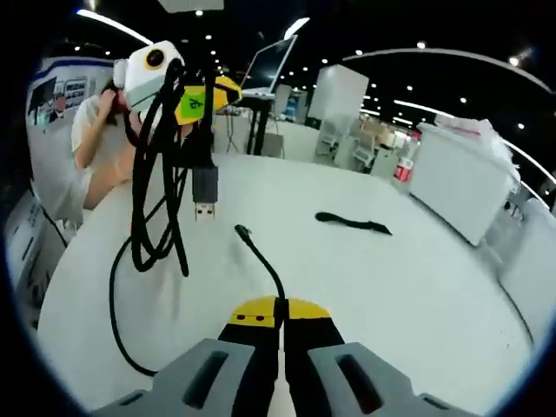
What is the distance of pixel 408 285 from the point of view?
7.24 inches

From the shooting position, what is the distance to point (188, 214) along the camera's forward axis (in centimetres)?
21.6

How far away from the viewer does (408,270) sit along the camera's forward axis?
0.210m

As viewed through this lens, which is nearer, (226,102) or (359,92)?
(226,102)

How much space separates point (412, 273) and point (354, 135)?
11.645 feet

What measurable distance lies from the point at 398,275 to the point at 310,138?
188.8cm

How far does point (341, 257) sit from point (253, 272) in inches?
4.28

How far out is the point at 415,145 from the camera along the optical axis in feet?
1.708

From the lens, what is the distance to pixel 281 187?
1.147 ft

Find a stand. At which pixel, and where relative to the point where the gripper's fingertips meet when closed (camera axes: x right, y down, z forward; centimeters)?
(260, 126), offset (-12.5, -41.0, 59.4)

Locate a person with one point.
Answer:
[91, 148]

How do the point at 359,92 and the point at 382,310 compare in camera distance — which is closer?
the point at 382,310

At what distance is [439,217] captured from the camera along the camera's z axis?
1.495ft

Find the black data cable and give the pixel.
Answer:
(139, 182)

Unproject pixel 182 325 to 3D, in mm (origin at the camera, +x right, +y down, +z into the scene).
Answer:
(-78, 87, 101)

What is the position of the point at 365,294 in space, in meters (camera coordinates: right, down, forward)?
(0.082, 0.090, 0.166)

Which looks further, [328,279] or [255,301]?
[328,279]

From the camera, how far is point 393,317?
14.1 centimetres

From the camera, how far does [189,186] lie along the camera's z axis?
0.278 m

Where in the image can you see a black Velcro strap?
(352,224)

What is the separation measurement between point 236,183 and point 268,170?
0.113 m

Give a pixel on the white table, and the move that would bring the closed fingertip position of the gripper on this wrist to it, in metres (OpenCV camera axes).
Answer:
(417, 295), offset (0.153, 0.053, 0.041)
